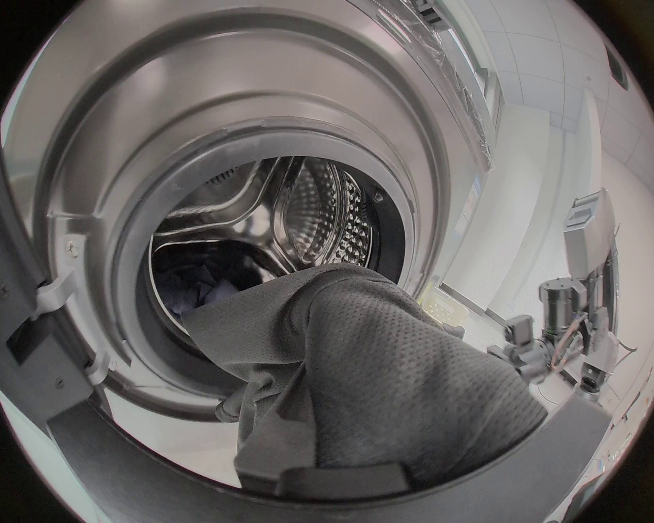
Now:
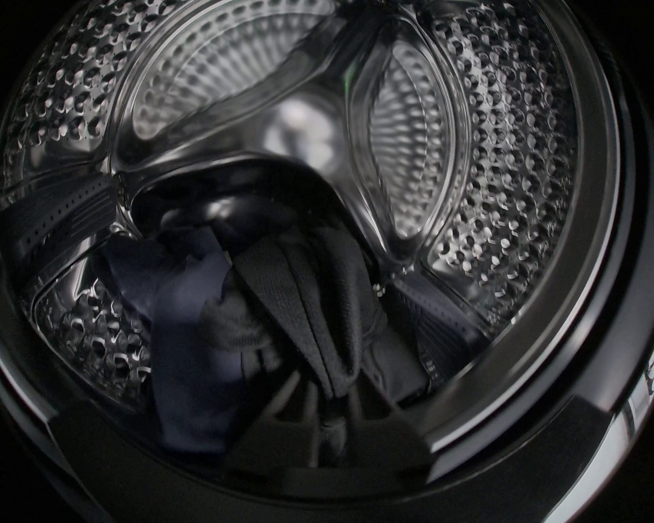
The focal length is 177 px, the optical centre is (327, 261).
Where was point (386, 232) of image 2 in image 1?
[294, 260]
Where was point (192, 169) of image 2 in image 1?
[195, 238]
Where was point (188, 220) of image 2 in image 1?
[191, 261]
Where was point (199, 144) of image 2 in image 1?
[200, 227]
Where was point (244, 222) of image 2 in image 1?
[220, 260]
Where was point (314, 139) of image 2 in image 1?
[256, 227]
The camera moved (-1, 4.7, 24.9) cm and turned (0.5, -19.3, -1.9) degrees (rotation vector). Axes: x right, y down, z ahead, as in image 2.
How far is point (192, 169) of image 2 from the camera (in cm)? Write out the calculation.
Same point in image 1: (195, 238)
Lens distortion: too large to triangulate
Depth ≈ 15.1 cm
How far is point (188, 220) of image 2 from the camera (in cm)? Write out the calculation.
Same point in image 1: (191, 261)
Lens distortion: too large to triangulate
Depth ≈ 18.1 cm
